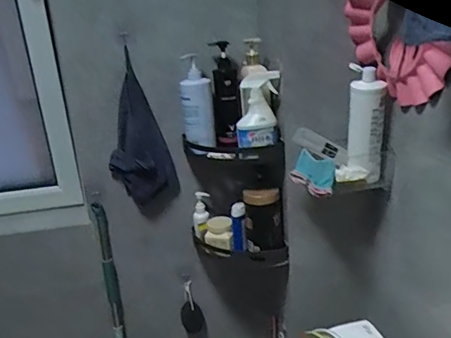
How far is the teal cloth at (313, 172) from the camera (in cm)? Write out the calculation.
Opposite edges: (289, 172), (332, 190)
Actual span ≈ 10.2 cm
Apparent span = √((332 − 289)² + (190 − 172)²) = 47 px
Focal length ≈ 460 px
Distance from the camera = focal length × actual span / apparent span = 460 × 10.2 / 47 = 99.8 cm
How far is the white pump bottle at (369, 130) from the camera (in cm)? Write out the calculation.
Opposite edges: (369, 66), (367, 183)
Actual span ≈ 24.8 cm
Apparent span = √((369 − 367)² + (183 − 66)²) = 117 px
Distance from the camera = focal length × actual span / apparent span = 460 × 24.8 / 117 = 97.5 cm
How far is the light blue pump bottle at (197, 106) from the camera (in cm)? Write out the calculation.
Opposite edges: (193, 53), (201, 146)
Actual span ≈ 22.7 cm
Apparent span = √((201 − 193)² + (146 − 53)²) = 93 px
Distance from the camera = focal length × actual span / apparent span = 460 × 22.7 / 93 = 112.3 cm
